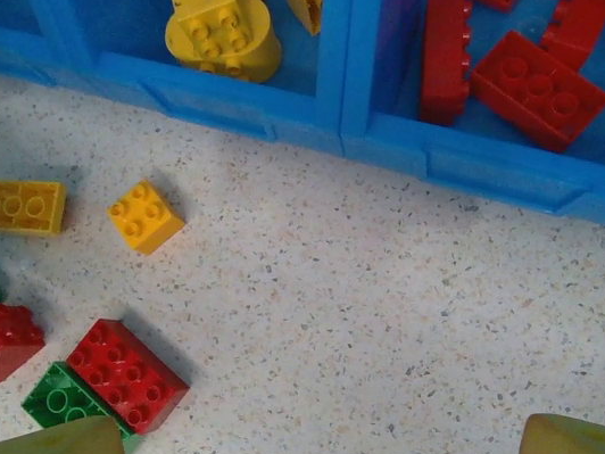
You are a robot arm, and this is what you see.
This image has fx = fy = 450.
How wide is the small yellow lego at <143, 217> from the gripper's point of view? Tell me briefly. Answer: The small yellow lego at <143, 217> measures 31 mm across.
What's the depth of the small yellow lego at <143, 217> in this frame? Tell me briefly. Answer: In this image, the depth of the small yellow lego at <143, 217> is roughly 260 mm.
